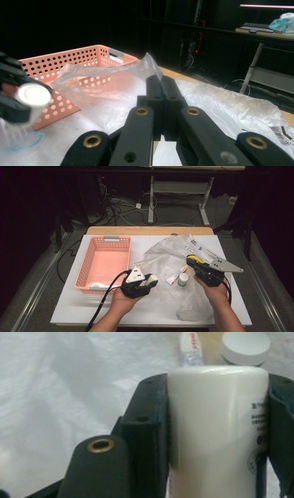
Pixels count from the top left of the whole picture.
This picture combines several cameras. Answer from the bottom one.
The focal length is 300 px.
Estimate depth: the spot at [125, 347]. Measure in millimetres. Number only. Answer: 317
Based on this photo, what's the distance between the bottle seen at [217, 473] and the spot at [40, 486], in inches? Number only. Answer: 6.6
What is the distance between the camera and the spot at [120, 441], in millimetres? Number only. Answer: 79
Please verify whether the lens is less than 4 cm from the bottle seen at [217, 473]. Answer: No
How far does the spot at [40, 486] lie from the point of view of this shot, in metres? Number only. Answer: 0.223
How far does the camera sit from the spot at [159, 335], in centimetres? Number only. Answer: 33.0
